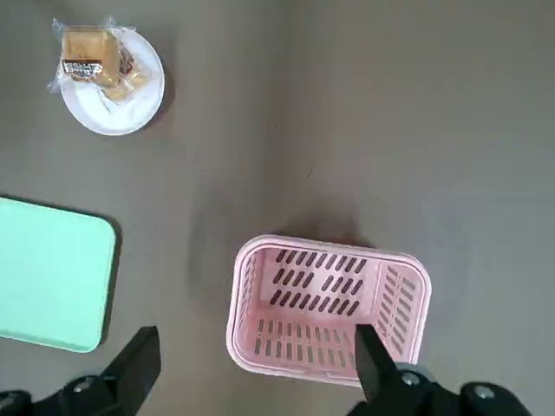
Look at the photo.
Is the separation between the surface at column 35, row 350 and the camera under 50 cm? no
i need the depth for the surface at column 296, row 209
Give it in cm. approximately 60.8 cm
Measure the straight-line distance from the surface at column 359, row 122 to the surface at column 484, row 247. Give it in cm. approximately 32.0 cm
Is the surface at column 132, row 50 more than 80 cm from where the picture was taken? no
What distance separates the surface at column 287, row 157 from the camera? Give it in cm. approximately 59.8 cm
